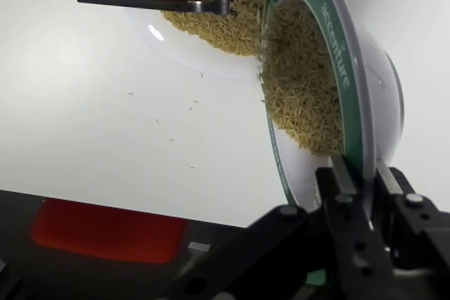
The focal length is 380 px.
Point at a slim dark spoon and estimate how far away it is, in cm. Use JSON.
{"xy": [137, 1], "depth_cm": 39.8}
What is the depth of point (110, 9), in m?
0.463
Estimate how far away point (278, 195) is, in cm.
63.7
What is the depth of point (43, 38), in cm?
52.8
